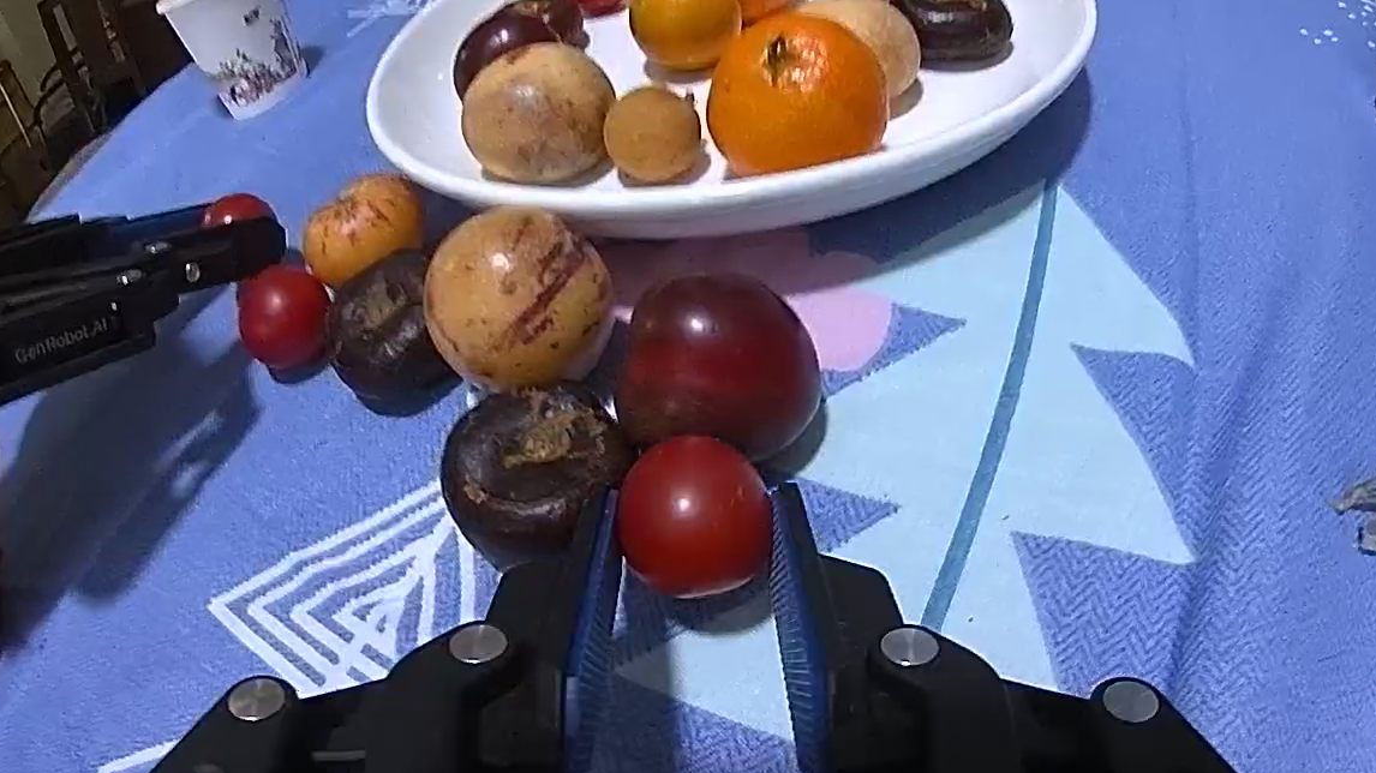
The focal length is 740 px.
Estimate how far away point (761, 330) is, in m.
0.136
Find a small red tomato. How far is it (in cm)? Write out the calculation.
Pixel: (694, 510)
Edge pixels: (693, 436), (693, 597)
Span in pixels = 597 - 436 = 161 px
True span: about 2.7 cm
Depth = focal length * true span / span in pixels = 740 * 2.7 / 161 = 12.4 cm
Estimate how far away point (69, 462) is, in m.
0.191
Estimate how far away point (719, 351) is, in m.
0.134
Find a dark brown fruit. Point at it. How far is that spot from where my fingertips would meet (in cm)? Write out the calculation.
Where the fingertips would meet: pixel (703, 523), depth: about 12.9 cm
Dark brown fruit: pixel (527, 456), depth: about 14.1 cm
Ahead = object depth - fingertip depth = 14.1 - 12.9 = 1.2 cm
Right of the fingertips: about -3.4 cm
Down from the fingertips: about -1.0 cm
Distance = sqrt(ahead^2 + right^2 + down^2) = sqrt(1.2^2 + (-3.4)^2 + (-1.0)^2) = 3.7 cm
